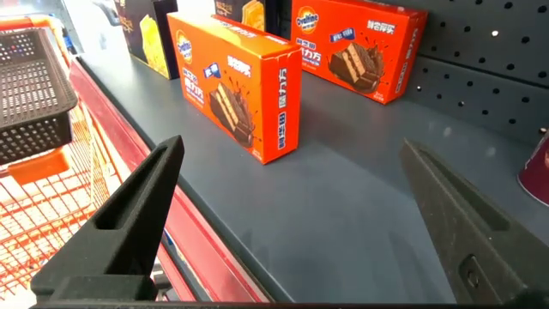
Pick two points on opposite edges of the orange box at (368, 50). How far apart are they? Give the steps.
Real size ≈ 17.0 cm
Endpoints: (292, 35), (414, 59)
Apparent size = √((414 − 292)² + (59 − 35)²) = 124 px
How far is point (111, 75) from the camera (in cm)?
40.5
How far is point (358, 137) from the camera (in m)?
0.291
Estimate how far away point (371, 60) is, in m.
0.336
